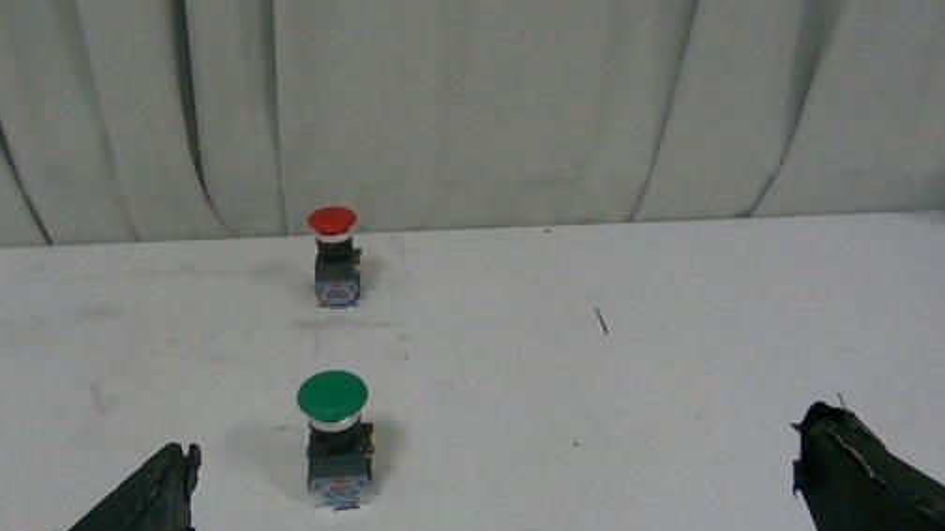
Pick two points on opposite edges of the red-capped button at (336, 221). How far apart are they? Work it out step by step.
True size ≈ 3.6 cm
Endpoints: (308, 221), (355, 221)
Size in pixels = 355 - 308 = 47 px
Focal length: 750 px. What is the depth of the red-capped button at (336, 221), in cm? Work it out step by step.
Depth = focal length × true size / size in pixels = 750 × 3.6 / 47 = 57.4 cm
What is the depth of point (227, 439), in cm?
48.0
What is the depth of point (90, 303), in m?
0.626
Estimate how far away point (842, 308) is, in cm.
59.0
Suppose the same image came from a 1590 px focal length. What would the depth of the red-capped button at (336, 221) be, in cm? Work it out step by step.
Depth = focal length × true size / size in pixels = 1590 × 3.6 / 47 = 121.8 cm
